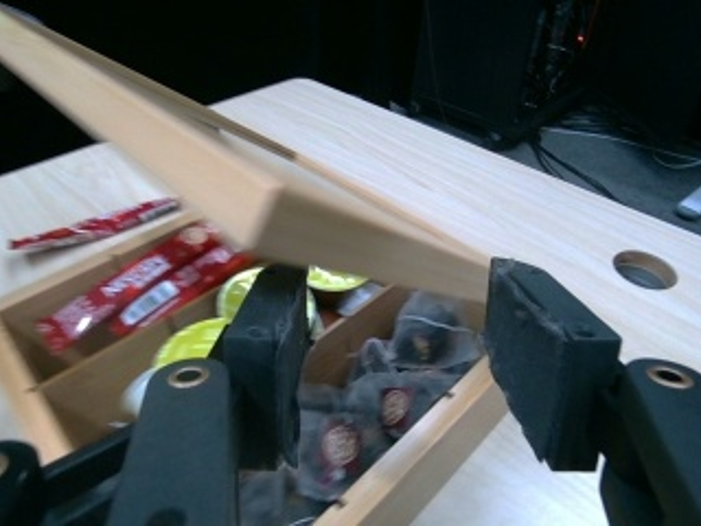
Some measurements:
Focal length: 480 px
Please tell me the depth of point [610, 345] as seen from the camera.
6.6 centimeters
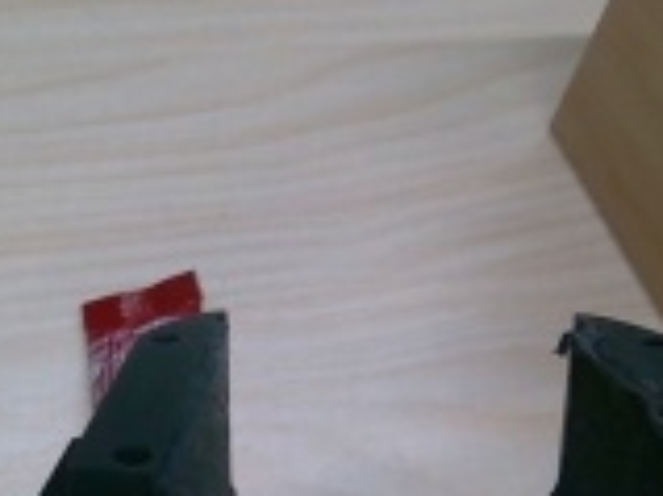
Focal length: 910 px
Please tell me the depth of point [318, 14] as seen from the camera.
27.9 centimeters
